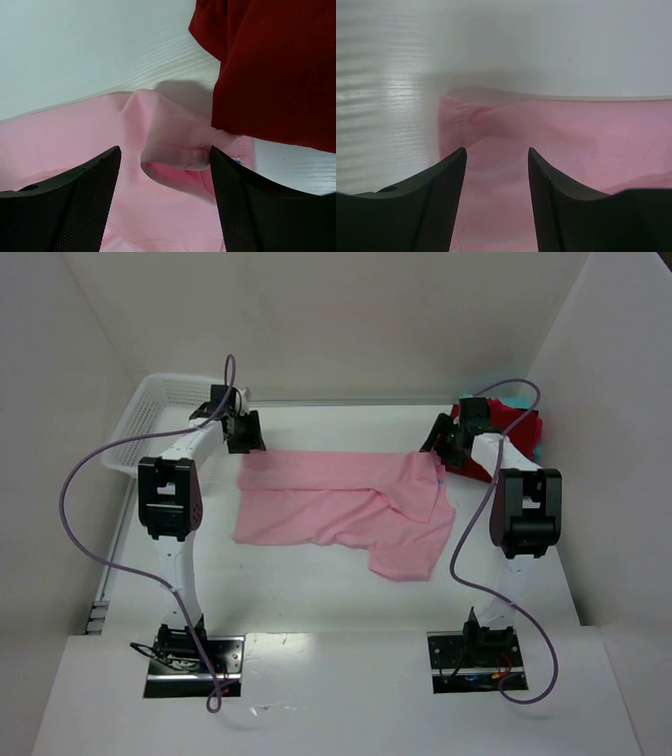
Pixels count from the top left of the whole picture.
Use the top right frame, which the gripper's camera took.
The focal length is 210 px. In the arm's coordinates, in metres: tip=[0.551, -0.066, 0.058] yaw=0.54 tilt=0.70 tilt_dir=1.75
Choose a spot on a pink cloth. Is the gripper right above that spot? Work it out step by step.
Pink cloth: at (572, 136)
Where the gripper would land: (485, 137)
Gap right in the image ≈ 0.089 m
Gap up in the image ≈ -0.007 m
Image right, in the arm's axes = (cos(yaw), sin(yaw)) = (cos(0.54), sin(0.54)) = (0.858, 0.514)
Image up, in the arm's axes = (-sin(yaw), cos(yaw)) = (-0.514, 0.858)
Move = gap right * image right + gap up * image up = 0.089 * (0.858, 0.514) + (-0.007) * (-0.514, 0.858) = (0.080, 0.040) m
Target = tip + move = (0.551, -0.066) + (0.080, 0.040) = (0.631, -0.026) m
Length of the move = sqrt(0.080^2 + 0.040^2) = 0.089 m
Lined up (within 0.02 m)? 0.089 >= 0.02, so no
